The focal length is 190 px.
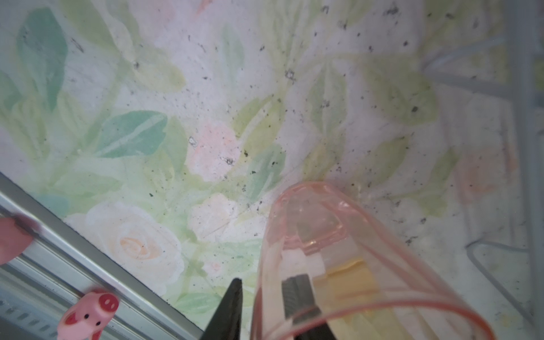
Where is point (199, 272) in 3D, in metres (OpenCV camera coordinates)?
(-0.059, 0.077, 0.169)

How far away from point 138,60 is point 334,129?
118 millimetres

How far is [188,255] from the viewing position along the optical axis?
0.160m

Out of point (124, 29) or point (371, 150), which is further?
point (371, 150)

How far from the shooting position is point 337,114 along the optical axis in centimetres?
11.7

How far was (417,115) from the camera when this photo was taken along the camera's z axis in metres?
0.118

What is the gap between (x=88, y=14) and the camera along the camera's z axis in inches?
3.73

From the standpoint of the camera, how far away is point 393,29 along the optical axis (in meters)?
0.100

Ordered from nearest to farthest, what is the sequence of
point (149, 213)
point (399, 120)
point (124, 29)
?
point (124, 29) → point (399, 120) → point (149, 213)

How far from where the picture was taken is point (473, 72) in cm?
10.9

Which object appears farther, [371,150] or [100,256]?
[100,256]

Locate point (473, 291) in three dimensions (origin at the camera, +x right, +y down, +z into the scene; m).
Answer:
(0.204, 0.102, 0.187)

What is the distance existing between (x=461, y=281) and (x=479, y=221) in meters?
0.067

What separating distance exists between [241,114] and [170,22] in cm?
5.4

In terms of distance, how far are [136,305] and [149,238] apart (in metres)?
0.089

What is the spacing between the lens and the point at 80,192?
0.441ft

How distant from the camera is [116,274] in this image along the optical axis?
0.170m

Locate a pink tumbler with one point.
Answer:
(339, 258)
